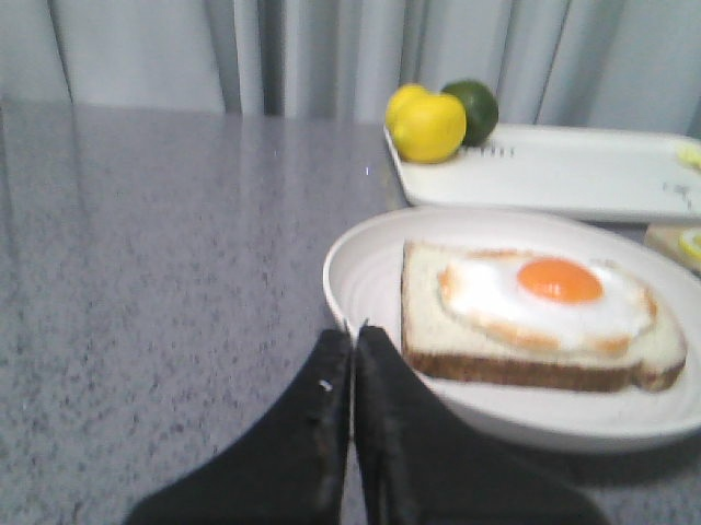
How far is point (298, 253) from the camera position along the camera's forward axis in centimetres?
35.2

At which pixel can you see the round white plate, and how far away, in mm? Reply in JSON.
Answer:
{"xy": [362, 246], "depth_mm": 322}

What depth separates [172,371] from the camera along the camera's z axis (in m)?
0.238

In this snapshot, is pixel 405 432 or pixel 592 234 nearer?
pixel 405 432

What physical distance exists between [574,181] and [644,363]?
0.311m

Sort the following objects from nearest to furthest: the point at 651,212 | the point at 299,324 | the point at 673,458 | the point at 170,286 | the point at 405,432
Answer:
the point at 405,432 → the point at 673,458 → the point at 299,324 → the point at 170,286 → the point at 651,212

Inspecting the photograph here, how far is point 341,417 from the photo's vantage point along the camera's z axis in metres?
0.091

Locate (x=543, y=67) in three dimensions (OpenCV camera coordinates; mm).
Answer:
(244, -217, 686)

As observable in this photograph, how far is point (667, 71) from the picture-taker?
0.709 meters

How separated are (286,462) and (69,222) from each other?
1.181 feet

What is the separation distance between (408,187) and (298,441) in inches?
14.84

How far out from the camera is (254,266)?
33.2 cm

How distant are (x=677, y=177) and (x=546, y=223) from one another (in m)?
0.291

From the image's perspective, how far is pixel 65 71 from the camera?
688 millimetres

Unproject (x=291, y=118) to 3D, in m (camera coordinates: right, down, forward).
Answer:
(-0.078, -0.156, 0.700)

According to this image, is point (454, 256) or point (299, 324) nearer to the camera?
point (299, 324)

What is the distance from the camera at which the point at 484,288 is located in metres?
0.276

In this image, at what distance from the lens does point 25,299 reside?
0.283 meters
